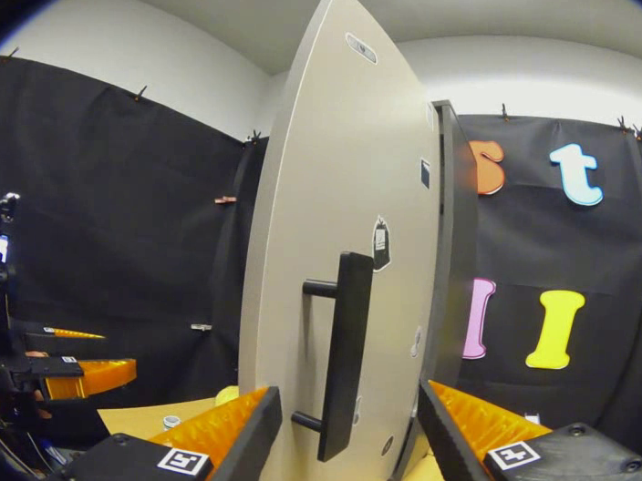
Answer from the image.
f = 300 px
- Please tell me whether point x=202, y=111 or point x=431, y=255 is farther from the camera.
- Point x=202, y=111.
- Please tell me whether point x=203, y=240 or point x=209, y=76 is farther from the camera.
- Point x=209, y=76.
- How far do you reckon point x=203, y=240 is from point x=230, y=192? Round it.
- Approx. 0.3 meters.
- Depth estimate for point x=198, y=87, please. Round it.
- Approx. 1.5 meters.
- What's the straight distance from point x=198, y=87 over to point x=194, y=158? Round it.
- Approx. 0.7 meters.
- What is the distance between the camera and point x=230, y=192? Round it.
- Approx. 1.4 meters.
- How far away from the viewer does point x=194, y=158 sit? Round it.
- Approx. 1.3 meters.
- distance from point x=202, y=111 to point x=431, y=255? Round it.
- Approx. 1.7 meters.
